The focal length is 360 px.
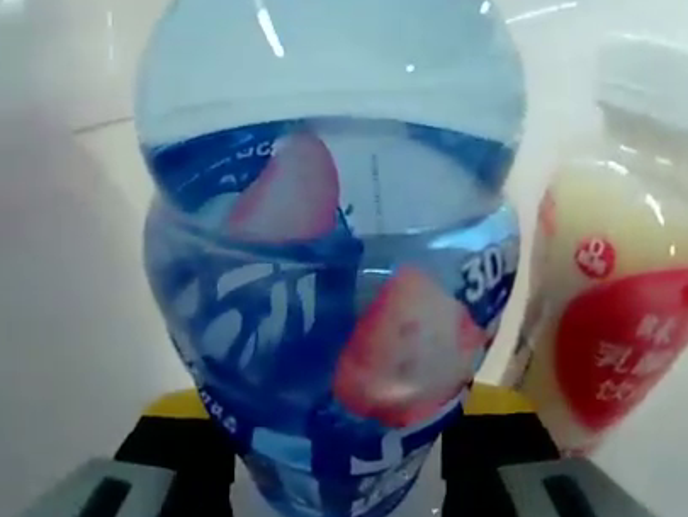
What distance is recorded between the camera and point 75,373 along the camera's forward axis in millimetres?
96

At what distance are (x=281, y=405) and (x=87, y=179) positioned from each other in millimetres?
103

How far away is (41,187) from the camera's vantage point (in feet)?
0.27

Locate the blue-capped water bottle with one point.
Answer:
[335,227]

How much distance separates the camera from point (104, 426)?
10.7 centimetres

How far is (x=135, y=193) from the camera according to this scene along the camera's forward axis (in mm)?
113

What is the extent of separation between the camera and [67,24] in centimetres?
7.4

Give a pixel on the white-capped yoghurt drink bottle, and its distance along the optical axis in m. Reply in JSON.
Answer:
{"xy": [631, 295], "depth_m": 0.058}

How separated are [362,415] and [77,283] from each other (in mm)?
106

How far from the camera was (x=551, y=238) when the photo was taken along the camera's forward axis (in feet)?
0.26

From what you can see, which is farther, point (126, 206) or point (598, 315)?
point (126, 206)

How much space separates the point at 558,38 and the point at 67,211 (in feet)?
0.62

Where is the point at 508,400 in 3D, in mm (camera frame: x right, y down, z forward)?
(48, 42, 91)

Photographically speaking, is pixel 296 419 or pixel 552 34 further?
pixel 552 34

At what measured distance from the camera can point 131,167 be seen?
10.9cm

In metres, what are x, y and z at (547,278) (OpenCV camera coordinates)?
(0.052, 0.006, 0.081)

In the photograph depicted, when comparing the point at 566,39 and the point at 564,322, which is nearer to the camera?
the point at 564,322

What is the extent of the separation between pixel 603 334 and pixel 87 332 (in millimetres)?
158

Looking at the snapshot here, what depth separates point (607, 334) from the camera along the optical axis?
0.214ft
